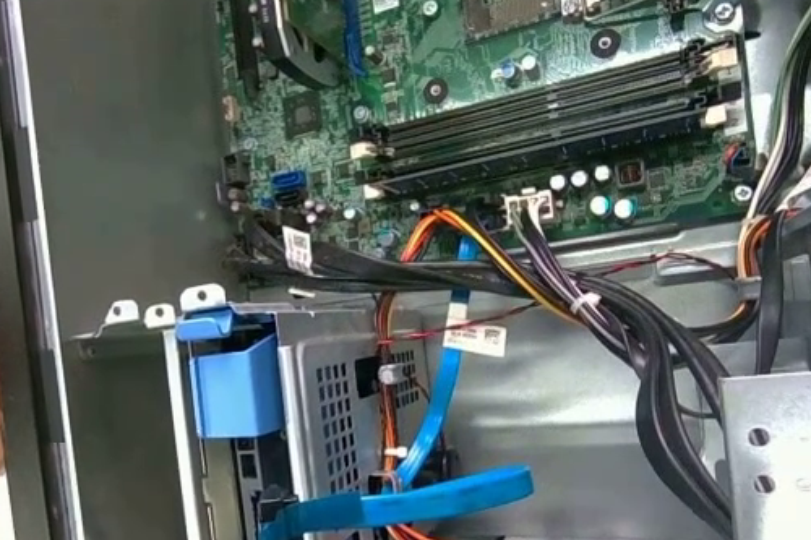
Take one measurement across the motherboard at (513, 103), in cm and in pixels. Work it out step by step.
Real span: about 24.8 cm
Edge pixels: (223, 103), (745, 103)
Span in pixels = 745 - 223 = 522 px
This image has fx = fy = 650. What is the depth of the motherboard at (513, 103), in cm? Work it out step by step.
Depth = focal length * real span / span in pixels = 650 * 24.8 / 522 = 30.9 cm
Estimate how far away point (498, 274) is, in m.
0.25
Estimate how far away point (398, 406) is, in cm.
27.3
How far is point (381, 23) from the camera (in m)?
0.32
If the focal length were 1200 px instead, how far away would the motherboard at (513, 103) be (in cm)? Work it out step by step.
Depth = focal length * real span / span in pixels = 1200 * 24.8 / 522 = 57.0 cm
